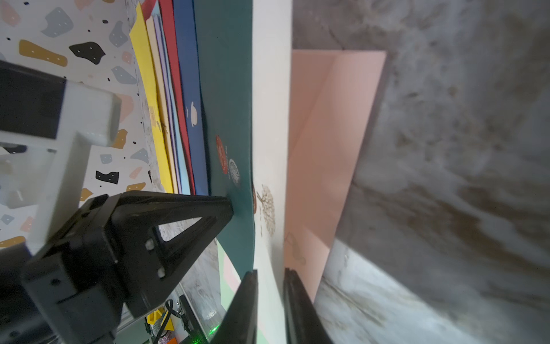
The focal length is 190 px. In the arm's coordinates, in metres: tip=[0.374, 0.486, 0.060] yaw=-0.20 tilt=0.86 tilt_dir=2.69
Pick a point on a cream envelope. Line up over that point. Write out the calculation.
Cream envelope: at (335, 79)
Going straight down, the gripper lands at: (280, 275)
Offset right in the image ≈ 0.009 m
Offset up in the image ≈ 0.087 m
Image right, in the arm's axes = (cos(yaw), sin(yaw)) = (cos(-0.20), sin(-0.20)) = (0.980, -0.199)
Image up, in the arm's axes = (-sin(yaw), cos(yaw)) = (0.199, 0.980)
Move = offset right × image right + offset up × image up = 0.009 × (0.980, -0.199) + 0.087 × (0.199, 0.980) = (0.026, 0.083) m
Target = tip + move = (0.374, 0.486) + (0.026, 0.083) = (0.400, 0.569) m
Length of the move = √(0.026² + 0.083²) = 0.087 m
Lined up before the move (within 0.02 m)? 0.087 ≥ 0.02, so no
